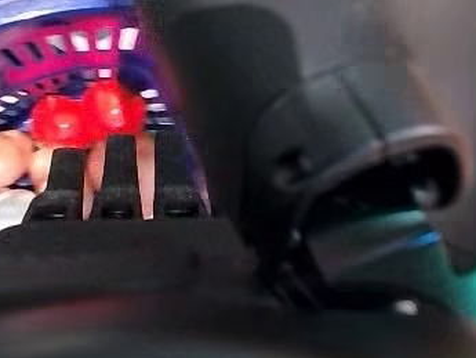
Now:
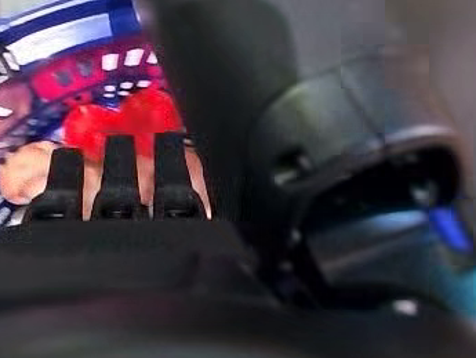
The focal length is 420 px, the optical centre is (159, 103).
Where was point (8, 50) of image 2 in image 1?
out of view
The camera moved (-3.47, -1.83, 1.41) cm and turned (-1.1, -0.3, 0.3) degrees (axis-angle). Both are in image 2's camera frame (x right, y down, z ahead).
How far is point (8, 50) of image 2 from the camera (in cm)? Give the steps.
In image 1: out of view, so can't triangulate
Depth by eye ~ 17.5 cm
